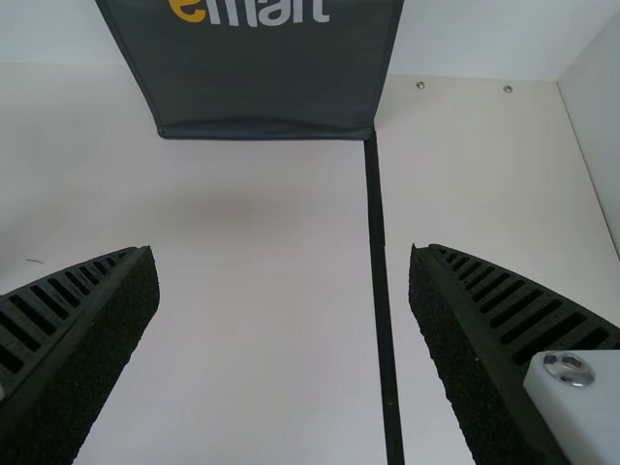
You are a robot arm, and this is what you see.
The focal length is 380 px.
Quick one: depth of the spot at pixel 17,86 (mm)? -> Close to 554mm.
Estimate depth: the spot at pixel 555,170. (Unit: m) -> Approximately 0.533m.
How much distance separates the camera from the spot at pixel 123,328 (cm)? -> Close to 9.4cm.
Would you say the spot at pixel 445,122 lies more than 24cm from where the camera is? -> Yes
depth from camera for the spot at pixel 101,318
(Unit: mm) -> Roughly 84mm from the viewpoint.
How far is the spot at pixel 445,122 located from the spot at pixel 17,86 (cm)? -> About 63.2cm, straight-line.
